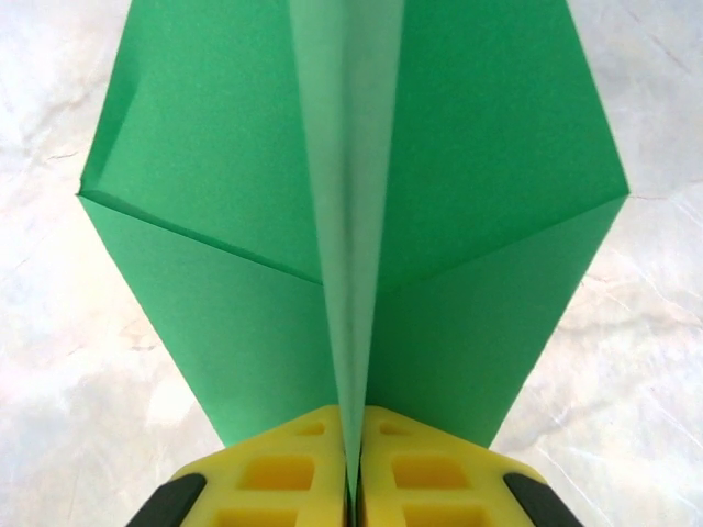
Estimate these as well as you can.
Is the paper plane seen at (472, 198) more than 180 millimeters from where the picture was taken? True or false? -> false
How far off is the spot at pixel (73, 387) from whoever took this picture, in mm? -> 153 millimeters
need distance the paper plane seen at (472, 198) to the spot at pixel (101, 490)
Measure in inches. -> 6.9 inches
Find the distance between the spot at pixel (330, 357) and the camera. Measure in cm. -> 8.5 centimeters
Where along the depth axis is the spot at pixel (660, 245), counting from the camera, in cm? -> 12.7 centimeters
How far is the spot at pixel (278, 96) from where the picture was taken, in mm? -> 72 millimeters
